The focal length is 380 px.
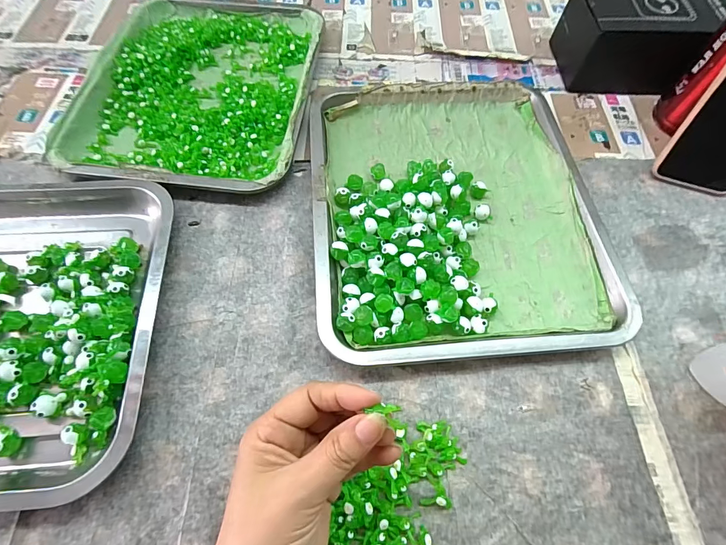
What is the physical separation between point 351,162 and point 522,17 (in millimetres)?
358

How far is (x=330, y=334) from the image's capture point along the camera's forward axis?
0.292 meters

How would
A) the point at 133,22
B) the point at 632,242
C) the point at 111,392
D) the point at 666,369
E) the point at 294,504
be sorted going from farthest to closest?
the point at 133,22, the point at 632,242, the point at 666,369, the point at 111,392, the point at 294,504

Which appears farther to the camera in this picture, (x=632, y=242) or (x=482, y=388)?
(x=632, y=242)

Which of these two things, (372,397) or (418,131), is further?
(418,131)

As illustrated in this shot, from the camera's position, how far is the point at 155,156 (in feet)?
1.244

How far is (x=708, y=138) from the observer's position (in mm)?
366

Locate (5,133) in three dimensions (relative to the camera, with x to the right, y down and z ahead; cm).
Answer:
(-38.2, -14.8, 40.1)

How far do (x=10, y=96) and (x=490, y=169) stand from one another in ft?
1.786

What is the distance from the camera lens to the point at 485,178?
39.1 centimetres

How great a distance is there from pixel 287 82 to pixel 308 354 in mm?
319

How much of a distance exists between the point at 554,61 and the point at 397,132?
241 mm

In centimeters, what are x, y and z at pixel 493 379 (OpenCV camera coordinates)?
(10.3, 8.4, 29.7)

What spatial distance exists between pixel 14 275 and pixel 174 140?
0.613 feet

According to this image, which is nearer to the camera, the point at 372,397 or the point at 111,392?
the point at 372,397

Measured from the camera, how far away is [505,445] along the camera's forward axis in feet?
0.901

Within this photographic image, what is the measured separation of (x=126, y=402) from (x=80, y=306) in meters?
0.095

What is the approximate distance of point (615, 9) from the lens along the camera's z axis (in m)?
0.415

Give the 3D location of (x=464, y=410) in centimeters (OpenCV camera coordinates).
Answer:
(7.7, 10.5, 28.7)

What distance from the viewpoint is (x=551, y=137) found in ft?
1.304

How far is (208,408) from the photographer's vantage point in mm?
280

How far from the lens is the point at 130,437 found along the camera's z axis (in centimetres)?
25.5

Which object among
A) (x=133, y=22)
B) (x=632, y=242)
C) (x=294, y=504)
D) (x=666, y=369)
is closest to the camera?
(x=294, y=504)
